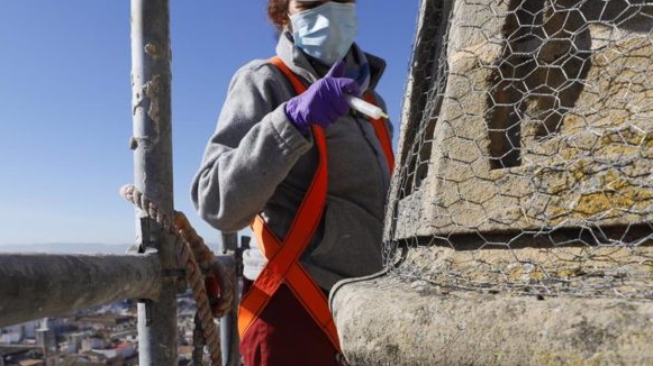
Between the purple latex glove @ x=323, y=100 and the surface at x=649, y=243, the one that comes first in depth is the surface at x=649, y=243.
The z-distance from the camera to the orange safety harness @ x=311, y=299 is 1.69 m.
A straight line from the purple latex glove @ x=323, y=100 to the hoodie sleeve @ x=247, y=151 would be 0.18 m long.
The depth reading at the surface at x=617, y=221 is 1.01 m.
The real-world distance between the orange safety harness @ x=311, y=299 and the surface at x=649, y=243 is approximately 0.84 m.
